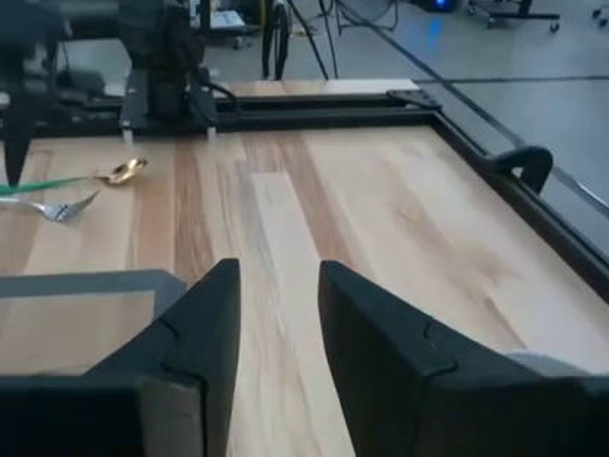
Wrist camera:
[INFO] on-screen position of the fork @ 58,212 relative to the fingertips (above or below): above
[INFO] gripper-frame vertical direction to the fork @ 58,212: down
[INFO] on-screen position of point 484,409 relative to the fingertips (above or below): below
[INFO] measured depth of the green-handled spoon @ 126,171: 53.5 cm
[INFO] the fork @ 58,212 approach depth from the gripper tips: 34.2 cm
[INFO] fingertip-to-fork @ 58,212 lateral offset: left by 19.0 cm
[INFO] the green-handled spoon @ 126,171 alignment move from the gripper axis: left by 13.6 cm / down by 10.3 cm
